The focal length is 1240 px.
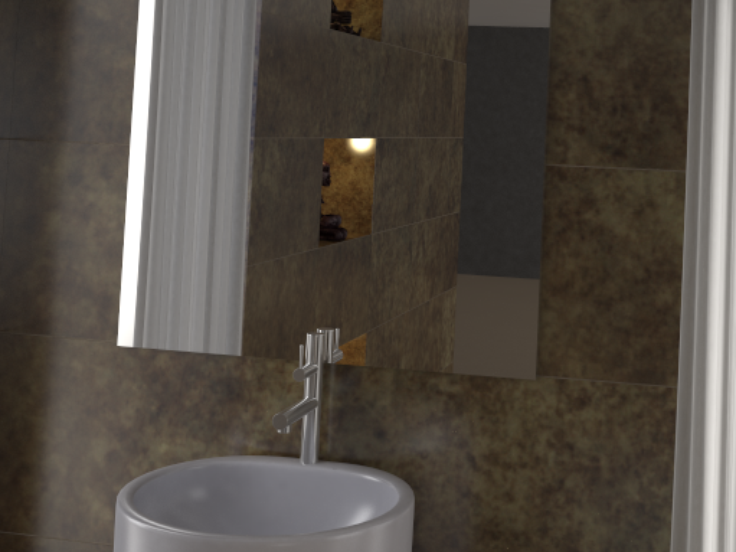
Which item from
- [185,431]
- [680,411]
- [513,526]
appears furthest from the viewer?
[185,431]

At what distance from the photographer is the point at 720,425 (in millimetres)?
2049

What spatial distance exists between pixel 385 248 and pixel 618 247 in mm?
407

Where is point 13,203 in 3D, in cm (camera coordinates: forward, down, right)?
(243, -14, -66)

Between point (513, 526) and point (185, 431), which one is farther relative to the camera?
point (185, 431)

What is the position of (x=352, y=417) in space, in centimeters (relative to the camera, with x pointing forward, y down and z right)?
(227, 24, -2)

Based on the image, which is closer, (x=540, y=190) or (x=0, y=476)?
(x=540, y=190)

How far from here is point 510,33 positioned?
2106 millimetres

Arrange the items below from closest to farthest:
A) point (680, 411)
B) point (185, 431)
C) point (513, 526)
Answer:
point (680, 411)
point (513, 526)
point (185, 431)

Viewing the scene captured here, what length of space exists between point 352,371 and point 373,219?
27 cm

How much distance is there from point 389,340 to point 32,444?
710mm

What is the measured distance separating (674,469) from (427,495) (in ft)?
1.41

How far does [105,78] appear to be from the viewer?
2.35 metres

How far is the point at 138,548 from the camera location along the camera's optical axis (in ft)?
6.36

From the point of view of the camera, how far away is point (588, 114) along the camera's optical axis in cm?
209

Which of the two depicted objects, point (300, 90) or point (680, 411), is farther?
point (300, 90)

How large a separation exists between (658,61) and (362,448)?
2.77ft

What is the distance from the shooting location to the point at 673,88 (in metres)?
2.04

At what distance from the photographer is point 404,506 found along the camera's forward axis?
6.62 ft

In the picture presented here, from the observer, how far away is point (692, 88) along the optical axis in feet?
6.55

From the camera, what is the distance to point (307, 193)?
2.24m

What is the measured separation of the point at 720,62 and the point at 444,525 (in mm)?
916

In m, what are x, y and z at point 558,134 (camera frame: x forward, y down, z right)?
(2.11, -0.24, 0.32)
